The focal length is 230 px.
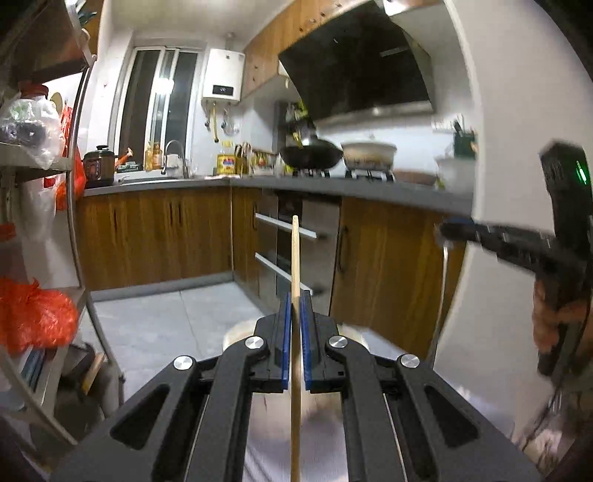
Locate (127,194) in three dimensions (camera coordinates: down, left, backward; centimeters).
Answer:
(-31.2, 104.9, -113.8)

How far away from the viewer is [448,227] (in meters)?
0.176

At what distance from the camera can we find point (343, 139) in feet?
4.435

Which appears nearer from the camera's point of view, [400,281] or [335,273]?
[400,281]

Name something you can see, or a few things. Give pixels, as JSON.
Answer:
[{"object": "silver utensil", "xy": [443, 297]}, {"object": "wooden chopstick", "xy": [295, 256]}]

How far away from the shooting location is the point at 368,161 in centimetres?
82.0

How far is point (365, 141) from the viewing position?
798mm

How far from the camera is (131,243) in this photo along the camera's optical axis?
1222 mm

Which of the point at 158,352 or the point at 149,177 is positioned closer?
the point at 158,352

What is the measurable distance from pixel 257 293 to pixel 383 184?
1.028 metres

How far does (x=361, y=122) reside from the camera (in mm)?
1203

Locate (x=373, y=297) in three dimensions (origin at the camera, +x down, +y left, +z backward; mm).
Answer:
(154, -227, -616)

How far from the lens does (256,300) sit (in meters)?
1.378

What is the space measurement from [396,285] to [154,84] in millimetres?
2442

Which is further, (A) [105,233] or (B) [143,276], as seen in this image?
(B) [143,276]

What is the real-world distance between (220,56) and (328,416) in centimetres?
238.4

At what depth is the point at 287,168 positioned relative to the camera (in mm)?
1668

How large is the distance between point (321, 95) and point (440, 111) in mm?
743
